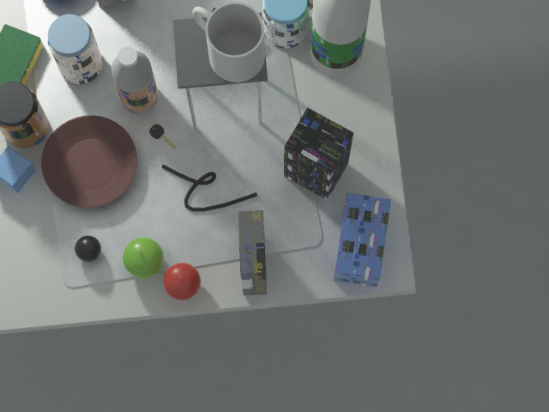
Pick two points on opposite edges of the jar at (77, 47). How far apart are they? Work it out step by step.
Actual size ≈ 7.1 cm
Edge pixels: (53, 56), (95, 41)
Size in the image = √((95 - 53)² + (56 - 41)²) = 45 px
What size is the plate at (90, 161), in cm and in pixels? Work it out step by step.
Actual size ≈ 15.6 cm
Edge pixels: (41, 161), (136, 161)
Size in the image = 136 - 41 = 95 px
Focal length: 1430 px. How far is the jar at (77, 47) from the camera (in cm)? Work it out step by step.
Distance = focal length × actual size / size in the image = 1430 × 7.1 / 45 = 225.6 cm
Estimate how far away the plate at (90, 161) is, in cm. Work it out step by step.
Distance = focal length × actual size / size in the image = 1430 × 15.6 / 95 = 234.8 cm
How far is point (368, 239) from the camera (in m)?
2.258
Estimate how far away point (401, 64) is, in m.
3.383
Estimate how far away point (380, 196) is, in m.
2.352
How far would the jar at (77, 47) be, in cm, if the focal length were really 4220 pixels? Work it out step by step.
Distance = focal length × actual size / size in the image = 4220 × 7.1 / 45 = 665.8 cm
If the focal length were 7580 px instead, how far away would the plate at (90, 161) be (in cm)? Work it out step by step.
Distance = focal length × actual size / size in the image = 7580 × 15.6 / 95 = 1244.7 cm
